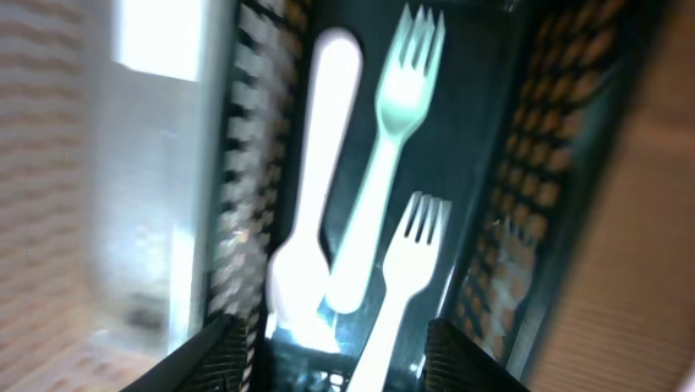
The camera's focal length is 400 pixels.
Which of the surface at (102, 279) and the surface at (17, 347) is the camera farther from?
The more distant is the surface at (102, 279).
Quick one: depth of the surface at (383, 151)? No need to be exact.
Roughly 20cm.
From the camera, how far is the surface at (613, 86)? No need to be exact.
Its depth is about 12cm.
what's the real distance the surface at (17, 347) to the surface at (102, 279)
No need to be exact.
Around 6cm.
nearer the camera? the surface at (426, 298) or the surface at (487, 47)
The surface at (487, 47), by the look of it.
